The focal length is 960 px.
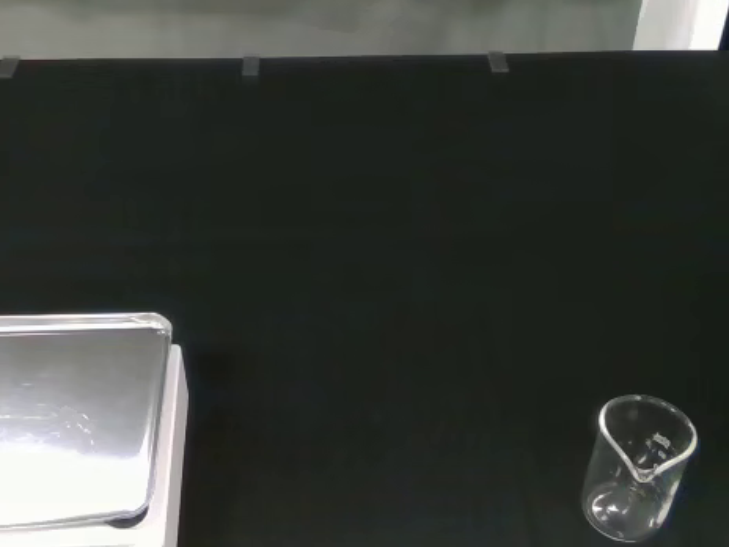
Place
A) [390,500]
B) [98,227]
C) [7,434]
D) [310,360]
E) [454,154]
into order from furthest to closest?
1. [454,154]
2. [98,227]
3. [310,360]
4. [390,500]
5. [7,434]

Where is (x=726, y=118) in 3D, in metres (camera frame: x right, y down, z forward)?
(0.358, -0.154, 0.982)

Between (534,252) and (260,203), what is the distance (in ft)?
0.790

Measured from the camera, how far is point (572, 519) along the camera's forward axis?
603mm

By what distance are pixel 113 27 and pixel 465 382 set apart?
2.059 ft

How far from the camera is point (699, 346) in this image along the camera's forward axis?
2.383 ft

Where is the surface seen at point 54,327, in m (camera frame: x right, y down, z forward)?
(-0.197, 0.035, 0.602)

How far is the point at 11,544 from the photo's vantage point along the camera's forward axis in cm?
49.6

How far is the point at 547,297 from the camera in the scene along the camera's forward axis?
2.499ft

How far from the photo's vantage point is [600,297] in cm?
76.4

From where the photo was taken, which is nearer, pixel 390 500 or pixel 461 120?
pixel 390 500

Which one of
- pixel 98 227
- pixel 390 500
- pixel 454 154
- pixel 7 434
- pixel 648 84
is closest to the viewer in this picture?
pixel 7 434

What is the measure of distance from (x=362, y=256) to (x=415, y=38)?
407mm

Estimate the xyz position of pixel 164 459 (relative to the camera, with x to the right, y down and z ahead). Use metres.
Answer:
(-0.115, 0.108, 0.548)

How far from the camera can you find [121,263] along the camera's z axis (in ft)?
2.546

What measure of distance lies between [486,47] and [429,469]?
63.1 centimetres

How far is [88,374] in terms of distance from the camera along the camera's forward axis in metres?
0.575

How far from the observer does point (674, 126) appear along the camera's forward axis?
0.968m

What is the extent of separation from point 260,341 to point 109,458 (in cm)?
20.1

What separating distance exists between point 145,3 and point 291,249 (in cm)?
42.0

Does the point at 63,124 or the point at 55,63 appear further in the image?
the point at 55,63

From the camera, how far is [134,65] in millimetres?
1031
